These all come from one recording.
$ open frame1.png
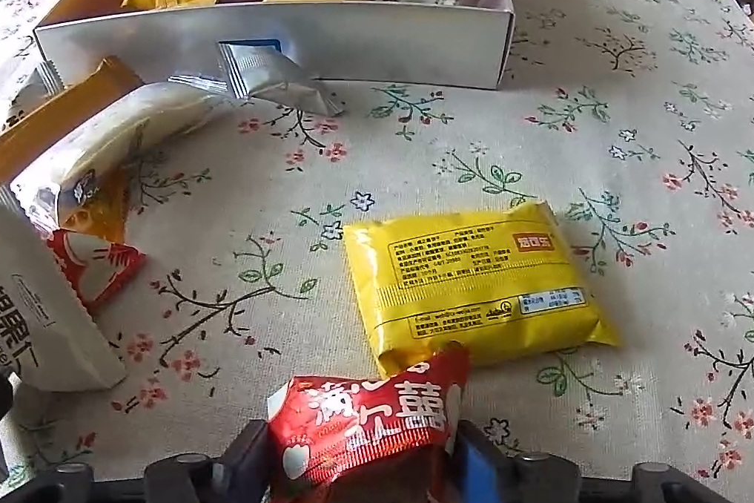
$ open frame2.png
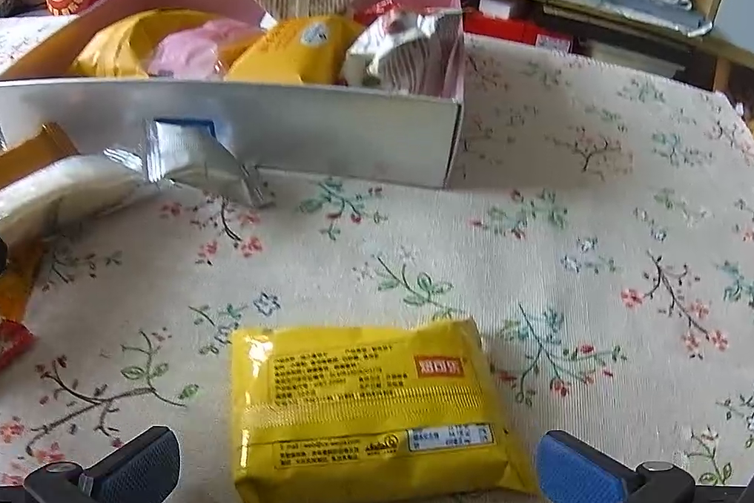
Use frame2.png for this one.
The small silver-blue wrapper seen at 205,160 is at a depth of 0.217 meters.
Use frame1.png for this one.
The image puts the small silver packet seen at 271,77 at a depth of 0.222 meters.
